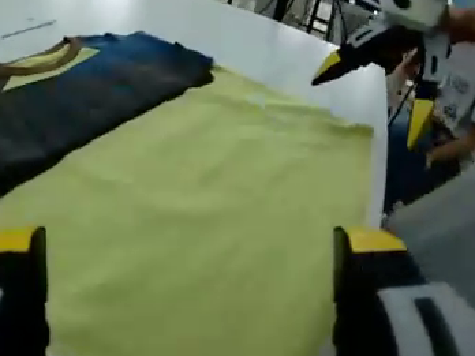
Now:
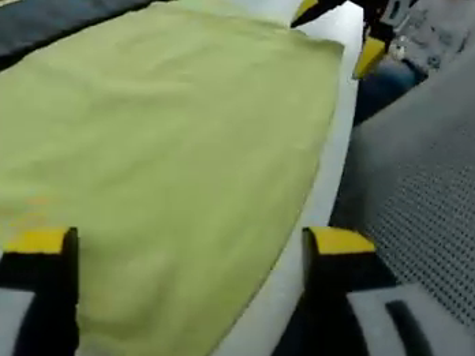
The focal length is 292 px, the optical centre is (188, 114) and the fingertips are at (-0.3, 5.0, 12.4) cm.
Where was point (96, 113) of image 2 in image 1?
[140, 232]
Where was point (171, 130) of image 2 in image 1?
[218, 251]
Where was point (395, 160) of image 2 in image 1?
[424, 250]
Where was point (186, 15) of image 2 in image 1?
[222, 104]
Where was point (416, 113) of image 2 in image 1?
[446, 209]
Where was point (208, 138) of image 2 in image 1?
[253, 257]
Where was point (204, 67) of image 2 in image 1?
[245, 173]
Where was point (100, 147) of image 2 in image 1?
[152, 273]
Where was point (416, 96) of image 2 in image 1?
[444, 194]
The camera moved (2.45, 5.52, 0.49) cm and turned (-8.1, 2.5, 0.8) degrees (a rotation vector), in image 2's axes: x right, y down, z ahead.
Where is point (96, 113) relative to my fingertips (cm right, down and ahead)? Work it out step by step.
Match in image 1: (140, 232)
Lens distortion: too large to triangulate
Depth ≈ 18.7 cm
Right of the camera ≈ -6.1 cm
Down from the camera ≈ -0.1 cm
From the fingertips = (right, down, depth) - fingertips = (-6.1, -0.1, 18.7) - (-0.3, 5.0, 12.4) = (-5.8, -5.1, 6.3) cm
Is that point where the fingertips would close? no
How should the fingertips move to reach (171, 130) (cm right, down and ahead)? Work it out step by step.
Match in image 1: (218, 251)
Lens distortion: too large to triangulate
Depth ≈ 18.8 cm
Right of the camera = (x - centre x) × depth / focal length = (171 - 188) × 18.8 / 292 = -1.1 cm
Down from the camera = (y - centre y) × depth / focal length = (130 - 114) × 18.8 / 292 = 1.0 cm
From the fingertips = (right, down, depth) - fingertips = (-1.1, 1.0, 18.8) - (-0.3, 5.0, 12.4) = (-0.8, -4.0, 6.4) cm
Is that point where the fingertips would close? no
